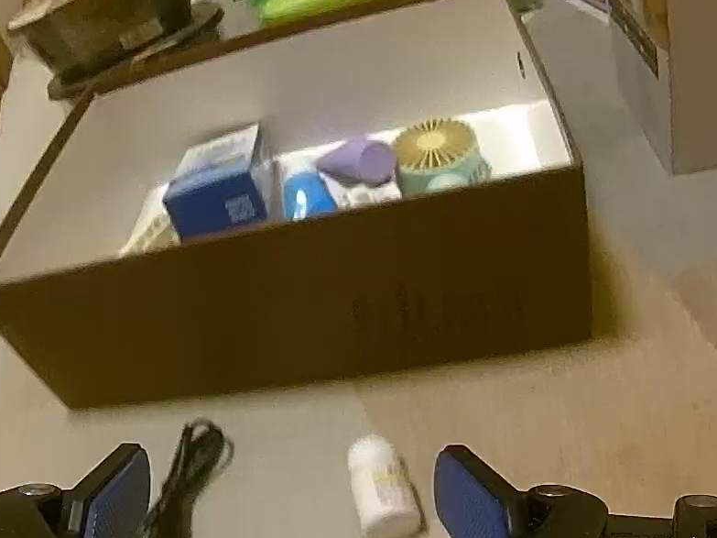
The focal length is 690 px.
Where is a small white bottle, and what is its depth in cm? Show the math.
Position in the image: (384, 488)
Endpoints: (353, 500), (411, 481)
Span in pixels = sqrt((411 - 353)^2 + (500 - 481)^2) = 61 px
Real span ≈ 2.8 cm
Depth = focal length * real span / span in pixels = 690 * 2.8 / 61 = 31.7 cm
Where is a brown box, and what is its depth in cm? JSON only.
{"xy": [295, 321], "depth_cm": 35.6}
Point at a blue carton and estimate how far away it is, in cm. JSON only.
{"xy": [217, 197], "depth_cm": 45.9}
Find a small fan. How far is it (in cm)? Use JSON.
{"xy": [437, 151], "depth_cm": 45.1}
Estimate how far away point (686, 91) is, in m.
0.361
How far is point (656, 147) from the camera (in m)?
0.422
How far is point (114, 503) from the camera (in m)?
0.104
